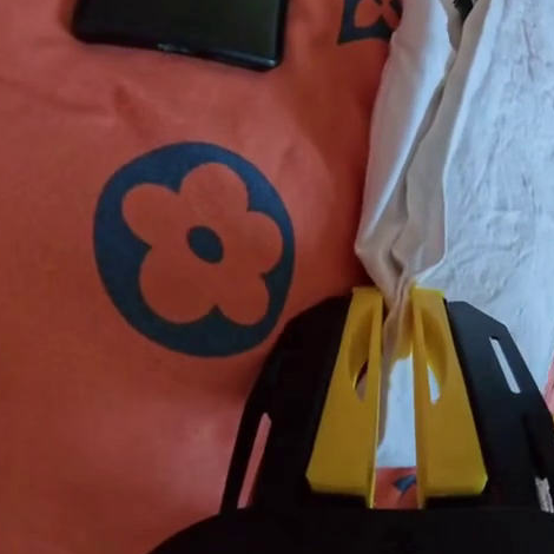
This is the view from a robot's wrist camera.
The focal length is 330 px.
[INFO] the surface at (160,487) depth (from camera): 0.10 m
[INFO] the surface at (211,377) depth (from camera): 0.11 m
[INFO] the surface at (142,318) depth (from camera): 0.10 m
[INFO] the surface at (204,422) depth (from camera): 0.11 m
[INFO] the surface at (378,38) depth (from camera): 0.13 m
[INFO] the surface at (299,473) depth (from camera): 0.06 m
